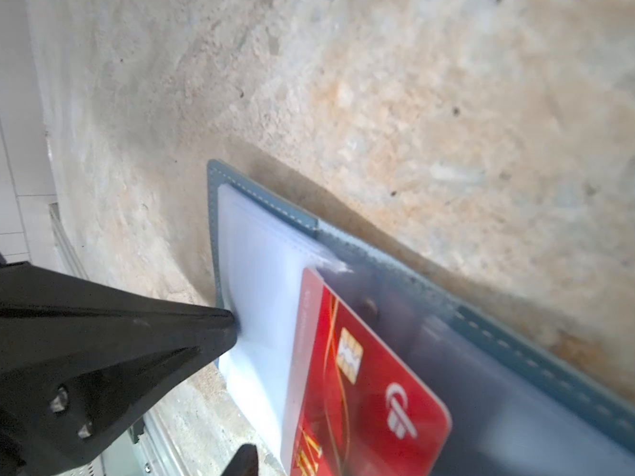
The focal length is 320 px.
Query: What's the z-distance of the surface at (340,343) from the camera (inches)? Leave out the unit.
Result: 3.2
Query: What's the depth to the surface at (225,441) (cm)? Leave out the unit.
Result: 18.3
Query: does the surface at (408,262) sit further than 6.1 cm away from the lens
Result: yes
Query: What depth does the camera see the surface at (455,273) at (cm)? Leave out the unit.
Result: 7.5
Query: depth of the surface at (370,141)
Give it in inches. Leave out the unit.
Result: 3.5
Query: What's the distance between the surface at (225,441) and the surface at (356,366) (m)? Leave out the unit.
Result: 0.152
